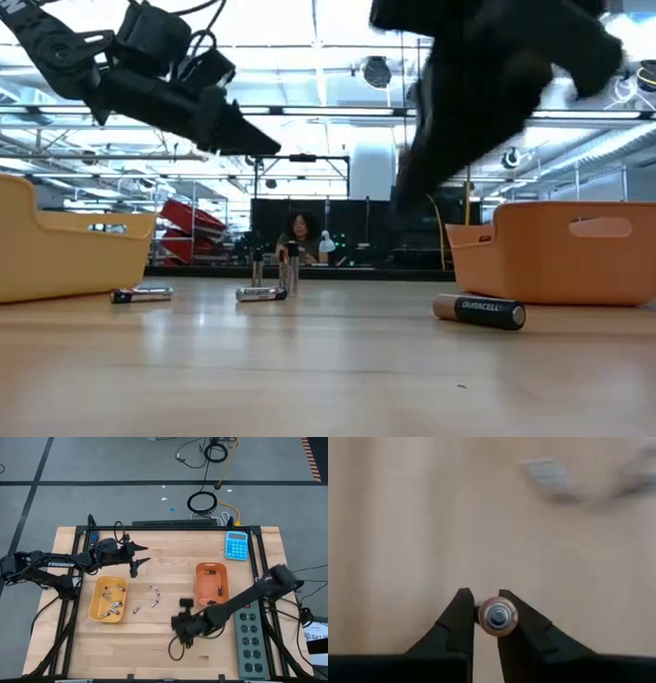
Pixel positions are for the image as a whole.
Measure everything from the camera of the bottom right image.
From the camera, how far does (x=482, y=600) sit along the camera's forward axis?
0.173 m

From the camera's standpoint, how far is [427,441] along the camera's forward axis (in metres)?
0.181

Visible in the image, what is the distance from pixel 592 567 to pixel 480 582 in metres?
0.088

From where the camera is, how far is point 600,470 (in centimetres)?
23.0

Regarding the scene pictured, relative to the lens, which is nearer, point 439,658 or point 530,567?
point 439,658

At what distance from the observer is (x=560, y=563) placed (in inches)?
7.83

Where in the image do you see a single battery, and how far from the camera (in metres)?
(496, 617), 0.084 metres

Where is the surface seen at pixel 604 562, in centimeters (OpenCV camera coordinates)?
(8.4, 0.1, 21.2)

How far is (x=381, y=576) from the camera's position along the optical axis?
154mm

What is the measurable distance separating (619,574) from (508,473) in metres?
0.114

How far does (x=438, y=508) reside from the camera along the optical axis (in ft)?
0.572

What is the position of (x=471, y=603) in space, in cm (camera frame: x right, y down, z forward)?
(-0.7, 1.5, 9.1)

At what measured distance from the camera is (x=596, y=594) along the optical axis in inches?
8.03

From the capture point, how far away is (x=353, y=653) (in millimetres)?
141

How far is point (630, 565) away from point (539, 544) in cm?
7.9

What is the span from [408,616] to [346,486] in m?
0.089

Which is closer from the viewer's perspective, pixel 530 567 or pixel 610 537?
pixel 530 567

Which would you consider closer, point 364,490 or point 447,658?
point 447,658
